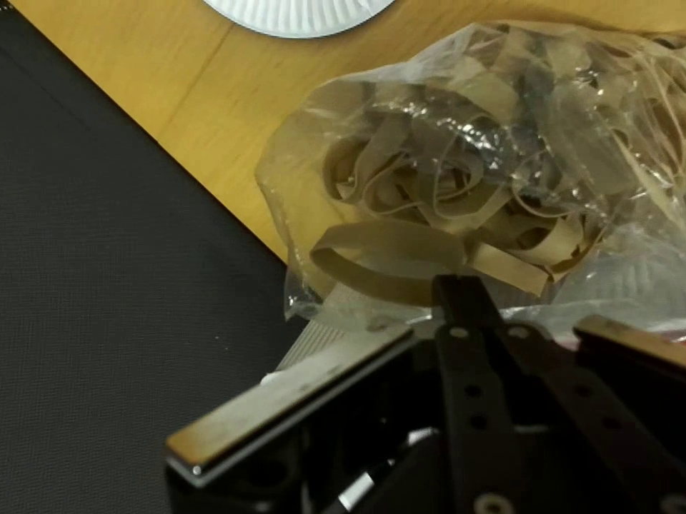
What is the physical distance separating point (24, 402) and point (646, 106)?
0.443m

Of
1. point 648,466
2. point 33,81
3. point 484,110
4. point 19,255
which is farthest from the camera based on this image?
point 33,81

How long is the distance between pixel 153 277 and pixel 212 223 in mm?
81

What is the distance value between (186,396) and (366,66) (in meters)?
0.319

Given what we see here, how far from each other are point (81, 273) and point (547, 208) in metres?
0.408

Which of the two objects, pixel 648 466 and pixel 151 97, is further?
pixel 151 97

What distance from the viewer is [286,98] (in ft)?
1.404

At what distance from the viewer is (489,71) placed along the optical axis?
191 mm

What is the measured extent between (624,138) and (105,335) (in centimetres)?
41.7

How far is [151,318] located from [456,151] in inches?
15.00

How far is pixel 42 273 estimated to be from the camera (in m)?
0.444

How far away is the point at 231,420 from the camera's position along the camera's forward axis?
94 mm

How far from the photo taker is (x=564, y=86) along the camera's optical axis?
0.631 feet

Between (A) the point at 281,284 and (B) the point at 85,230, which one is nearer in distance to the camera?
(B) the point at 85,230

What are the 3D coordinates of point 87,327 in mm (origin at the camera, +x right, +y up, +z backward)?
(-211, -58, -447)

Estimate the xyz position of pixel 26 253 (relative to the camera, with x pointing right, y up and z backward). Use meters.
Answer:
(-0.257, 0.003, -0.442)

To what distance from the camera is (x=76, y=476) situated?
402 mm

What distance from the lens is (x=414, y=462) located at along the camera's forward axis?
8.5cm

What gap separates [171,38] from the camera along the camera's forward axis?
43.8 centimetres

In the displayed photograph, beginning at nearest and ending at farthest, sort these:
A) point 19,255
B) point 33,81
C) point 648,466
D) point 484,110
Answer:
point 648,466 < point 484,110 < point 19,255 < point 33,81

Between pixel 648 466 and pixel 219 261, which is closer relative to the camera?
pixel 648 466

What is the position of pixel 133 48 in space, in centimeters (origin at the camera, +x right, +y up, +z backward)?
(-17.7, 17.8, -45.8)

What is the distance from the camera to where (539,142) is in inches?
7.19
